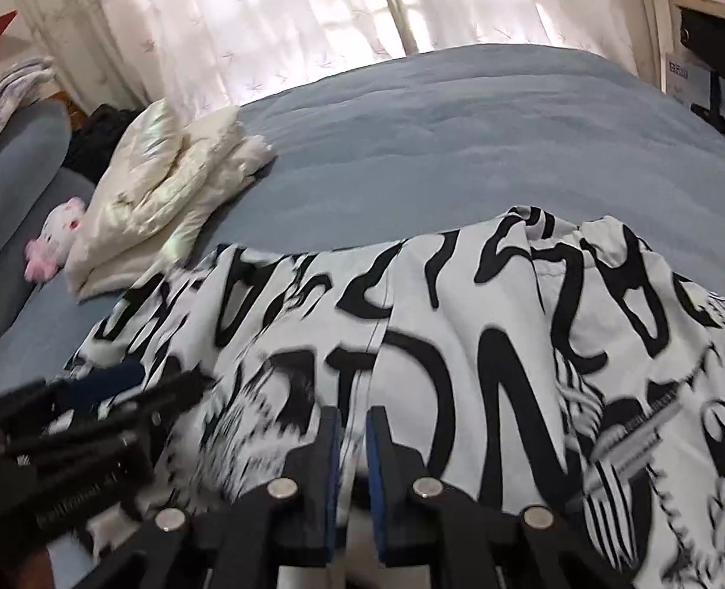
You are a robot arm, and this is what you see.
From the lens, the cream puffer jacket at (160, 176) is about 427 millimeters away.
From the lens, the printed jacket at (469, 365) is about 173 millimeters away.
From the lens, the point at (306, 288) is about 275 millimeters away.
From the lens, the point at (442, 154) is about 434 millimeters away.
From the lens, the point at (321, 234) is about 366 millimeters away.
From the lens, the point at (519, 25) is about 912 millimeters away.
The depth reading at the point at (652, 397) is 152 millimeters.
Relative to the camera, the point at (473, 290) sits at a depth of 205 millimeters.
